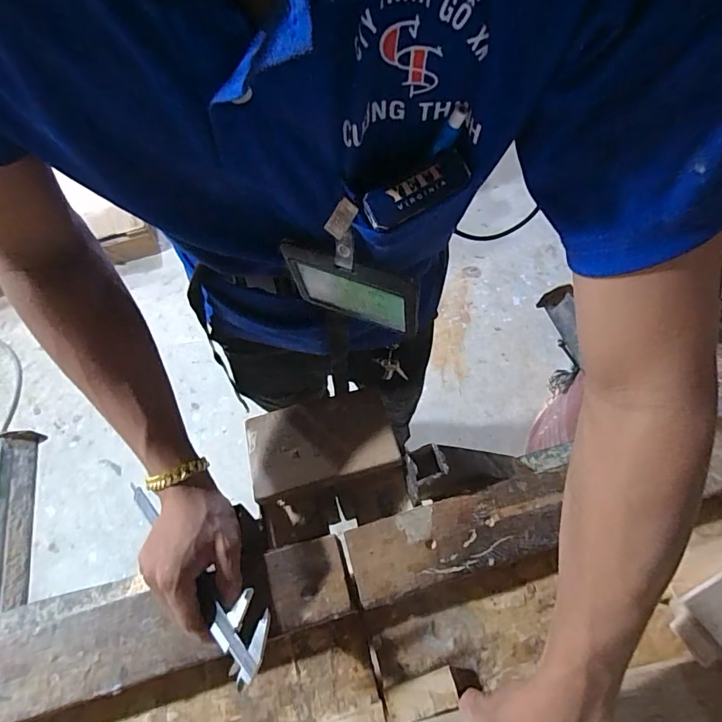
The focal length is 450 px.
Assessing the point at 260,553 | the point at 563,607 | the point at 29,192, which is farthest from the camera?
the point at 260,553

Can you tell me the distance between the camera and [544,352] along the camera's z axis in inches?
52.58

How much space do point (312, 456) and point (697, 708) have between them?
0.397m

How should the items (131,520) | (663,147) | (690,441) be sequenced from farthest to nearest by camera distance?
(131,520)
(690,441)
(663,147)

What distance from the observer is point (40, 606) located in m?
0.468

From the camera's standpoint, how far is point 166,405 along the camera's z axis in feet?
1.299

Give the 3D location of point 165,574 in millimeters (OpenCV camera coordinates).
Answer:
(-151, 166, 348)

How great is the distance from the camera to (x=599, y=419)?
25.8cm

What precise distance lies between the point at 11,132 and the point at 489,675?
1.732 feet

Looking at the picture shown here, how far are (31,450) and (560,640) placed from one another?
66.7cm

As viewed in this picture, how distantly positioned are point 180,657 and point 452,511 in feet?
0.878

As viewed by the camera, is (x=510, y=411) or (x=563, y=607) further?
(x=510, y=411)

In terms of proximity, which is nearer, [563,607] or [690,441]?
[690,441]

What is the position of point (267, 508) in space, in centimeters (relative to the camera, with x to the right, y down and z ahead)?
(-9.9, 15.9, 47.9)

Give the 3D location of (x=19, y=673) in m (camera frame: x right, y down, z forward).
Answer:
(-0.291, 0.268, 0.386)

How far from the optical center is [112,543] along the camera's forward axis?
120.5cm

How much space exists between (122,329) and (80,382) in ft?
0.172

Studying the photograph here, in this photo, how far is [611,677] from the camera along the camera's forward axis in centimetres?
26.9

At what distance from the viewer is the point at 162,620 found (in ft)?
1.295

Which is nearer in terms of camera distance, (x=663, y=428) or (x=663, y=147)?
(x=663, y=147)

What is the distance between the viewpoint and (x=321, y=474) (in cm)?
46.1

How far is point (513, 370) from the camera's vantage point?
1.334 meters

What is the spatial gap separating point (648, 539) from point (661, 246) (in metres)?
0.156
